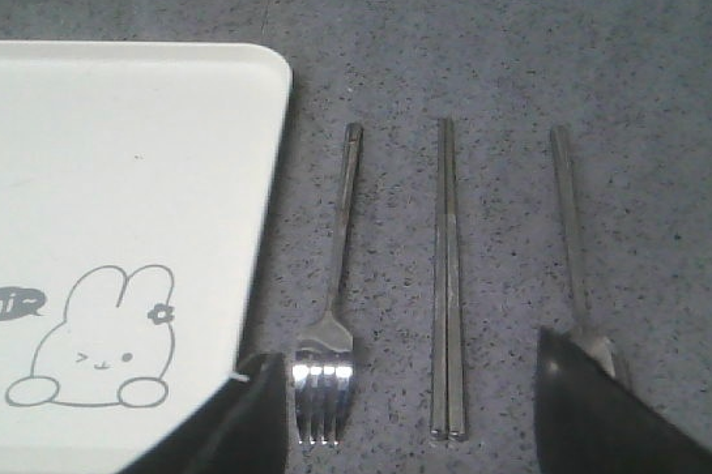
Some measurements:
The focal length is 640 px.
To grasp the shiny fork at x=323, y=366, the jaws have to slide left.
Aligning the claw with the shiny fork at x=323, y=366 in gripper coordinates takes 3.8 cm left and 8.6 cm down.
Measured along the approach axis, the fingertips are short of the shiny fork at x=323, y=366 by 14.0 cm.
